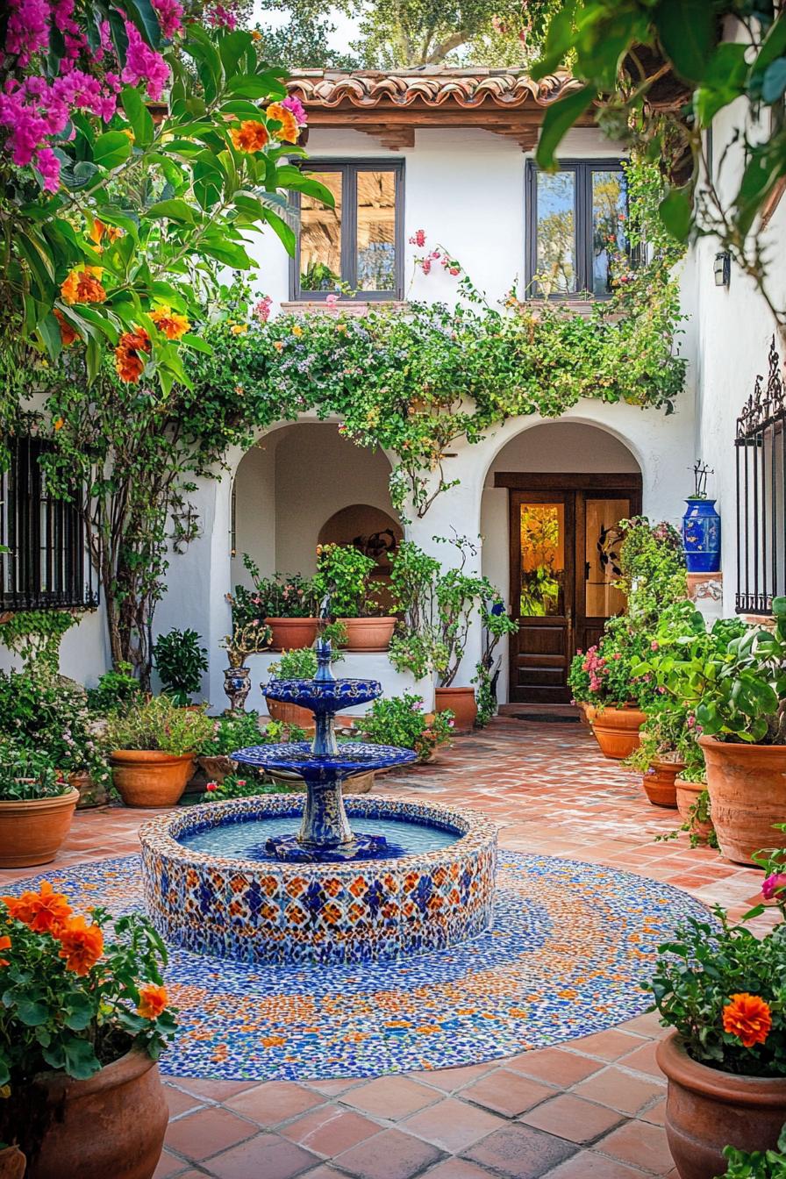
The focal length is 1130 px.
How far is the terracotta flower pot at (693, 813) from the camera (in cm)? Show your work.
Edge pixels: (689, 781), (699, 845)
Real size ~ 39.7 cm
Apparent size = sqrt((699 - 689)**2 + (845 - 781)**2) = 65 px
Depth = focal length * real size / apparent size = 1130 * 39.7 / 65 = 690.2 cm
